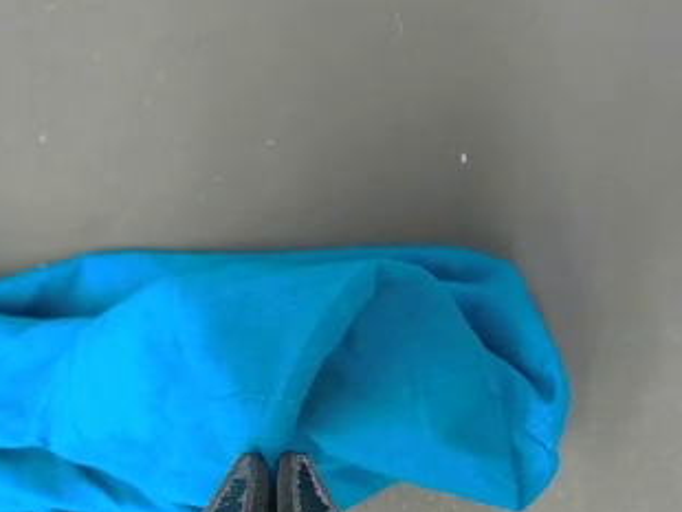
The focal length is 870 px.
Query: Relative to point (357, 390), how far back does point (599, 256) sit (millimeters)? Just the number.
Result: 78
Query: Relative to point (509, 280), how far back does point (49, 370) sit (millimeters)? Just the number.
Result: 42
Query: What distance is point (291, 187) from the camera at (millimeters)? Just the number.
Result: 297
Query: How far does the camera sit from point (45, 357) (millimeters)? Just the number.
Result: 288
